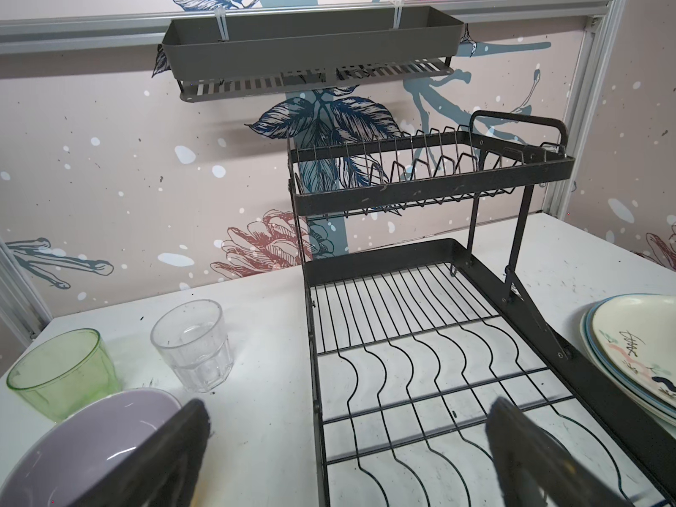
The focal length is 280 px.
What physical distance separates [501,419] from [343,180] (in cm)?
57.5

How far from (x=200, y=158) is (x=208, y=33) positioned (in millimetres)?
195

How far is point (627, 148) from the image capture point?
1.875 ft

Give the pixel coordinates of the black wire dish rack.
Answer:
(379, 206)

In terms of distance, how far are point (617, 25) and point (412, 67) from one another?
49.1cm

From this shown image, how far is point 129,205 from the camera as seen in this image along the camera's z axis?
1.780 ft

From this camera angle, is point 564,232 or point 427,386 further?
point 564,232

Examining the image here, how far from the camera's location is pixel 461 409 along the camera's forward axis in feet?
1.02

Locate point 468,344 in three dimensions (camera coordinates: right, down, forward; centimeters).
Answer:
(17.5, 11.3, 37.9)

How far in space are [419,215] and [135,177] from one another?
1.949ft

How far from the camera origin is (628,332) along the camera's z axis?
1.231 feet

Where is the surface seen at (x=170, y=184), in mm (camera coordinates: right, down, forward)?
(-316, -122, 545)

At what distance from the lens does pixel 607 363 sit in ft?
1.09

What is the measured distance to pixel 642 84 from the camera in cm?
52.5

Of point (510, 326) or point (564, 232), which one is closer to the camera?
point (510, 326)

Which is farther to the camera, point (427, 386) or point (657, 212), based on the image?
point (657, 212)

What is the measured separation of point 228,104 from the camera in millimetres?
514

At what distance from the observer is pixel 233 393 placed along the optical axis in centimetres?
38.1
